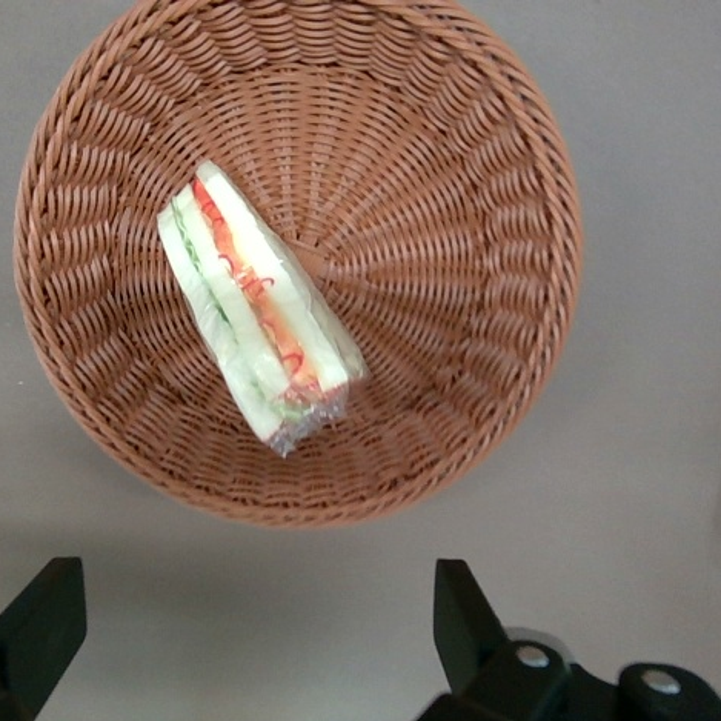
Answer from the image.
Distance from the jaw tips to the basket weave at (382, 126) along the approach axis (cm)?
approx. 19.0 centimetres
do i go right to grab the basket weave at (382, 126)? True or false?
true
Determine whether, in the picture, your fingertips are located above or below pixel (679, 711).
above
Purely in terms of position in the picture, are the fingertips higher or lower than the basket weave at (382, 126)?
lower
